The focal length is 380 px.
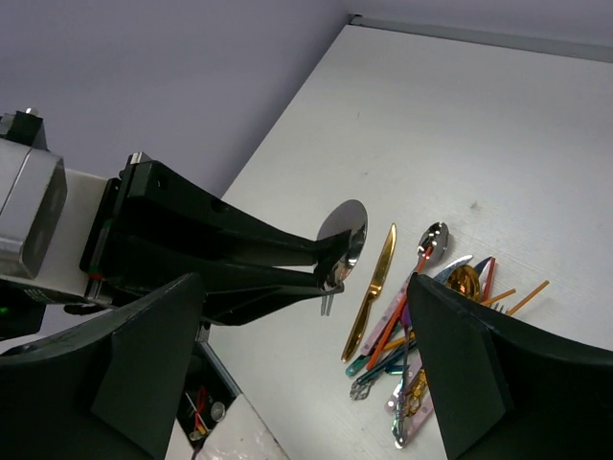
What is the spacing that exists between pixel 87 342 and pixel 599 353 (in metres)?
0.10

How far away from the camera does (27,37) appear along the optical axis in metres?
0.54

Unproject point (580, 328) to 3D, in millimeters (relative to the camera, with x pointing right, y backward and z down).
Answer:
(305, -409, 109)

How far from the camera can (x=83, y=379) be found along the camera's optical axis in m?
0.07

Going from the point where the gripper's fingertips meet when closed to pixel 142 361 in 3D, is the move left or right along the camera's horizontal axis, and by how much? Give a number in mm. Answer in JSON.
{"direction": "left", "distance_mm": 42}

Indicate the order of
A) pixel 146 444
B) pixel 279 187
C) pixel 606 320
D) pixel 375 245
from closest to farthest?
1. pixel 146 444
2. pixel 606 320
3. pixel 375 245
4. pixel 279 187

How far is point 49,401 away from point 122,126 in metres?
0.71

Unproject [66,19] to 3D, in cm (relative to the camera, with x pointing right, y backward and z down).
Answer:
(-35.6, -56.1, -31.4)

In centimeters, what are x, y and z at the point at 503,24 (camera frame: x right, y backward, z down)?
(32.4, -60.4, -33.0)

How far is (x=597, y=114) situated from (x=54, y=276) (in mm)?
611

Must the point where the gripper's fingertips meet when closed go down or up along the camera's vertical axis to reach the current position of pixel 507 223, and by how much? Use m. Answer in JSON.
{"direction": "up", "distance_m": 0.027}

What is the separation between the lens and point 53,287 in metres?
0.16

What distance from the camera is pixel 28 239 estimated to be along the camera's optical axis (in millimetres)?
134

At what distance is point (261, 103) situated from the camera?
0.83m

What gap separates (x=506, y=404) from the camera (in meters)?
0.07

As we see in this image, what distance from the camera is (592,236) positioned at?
43.6cm

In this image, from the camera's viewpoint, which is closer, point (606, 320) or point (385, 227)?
point (606, 320)

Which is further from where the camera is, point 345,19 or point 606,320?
point 345,19

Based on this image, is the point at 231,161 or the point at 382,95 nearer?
the point at 382,95

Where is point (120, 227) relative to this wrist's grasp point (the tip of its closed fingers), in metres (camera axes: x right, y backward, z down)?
(-0.086, -0.028, -0.021)

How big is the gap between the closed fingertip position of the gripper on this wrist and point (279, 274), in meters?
0.06

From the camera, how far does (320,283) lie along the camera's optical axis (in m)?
0.21

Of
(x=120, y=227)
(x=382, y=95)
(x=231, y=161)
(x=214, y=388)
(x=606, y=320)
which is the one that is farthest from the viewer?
(x=231, y=161)

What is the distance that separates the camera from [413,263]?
542 millimetres

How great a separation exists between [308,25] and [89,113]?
48.5cm

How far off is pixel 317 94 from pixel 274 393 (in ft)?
1.92

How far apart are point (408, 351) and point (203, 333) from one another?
1.097 feet
